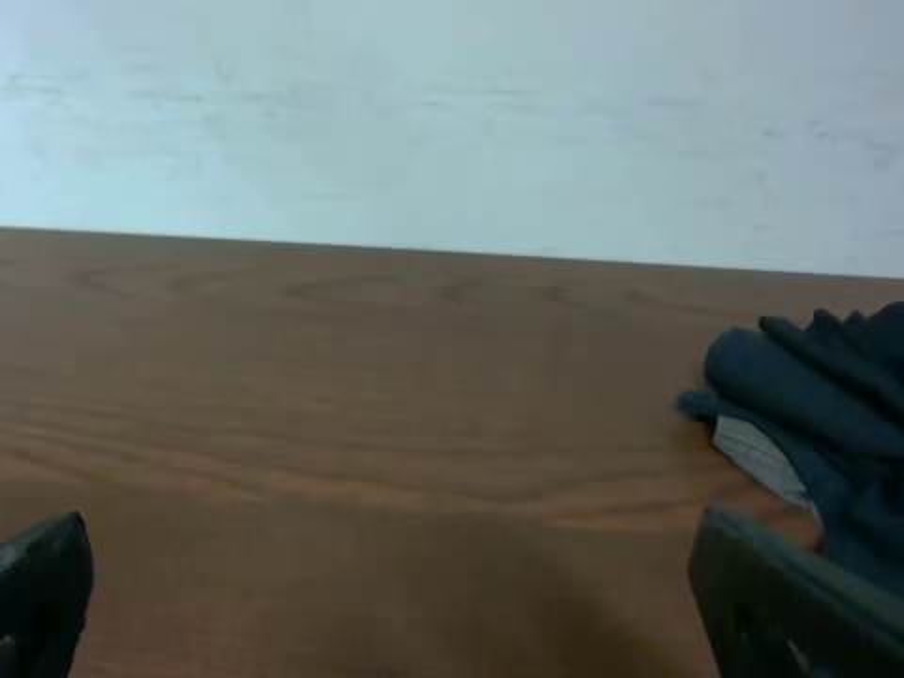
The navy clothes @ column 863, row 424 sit 12.4 inches from the camera.
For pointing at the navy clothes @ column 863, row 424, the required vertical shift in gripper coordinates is down.
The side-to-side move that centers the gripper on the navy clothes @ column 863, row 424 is 9.8 inches right.
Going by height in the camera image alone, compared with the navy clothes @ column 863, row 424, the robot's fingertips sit lower.
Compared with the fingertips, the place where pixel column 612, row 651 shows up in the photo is lower.
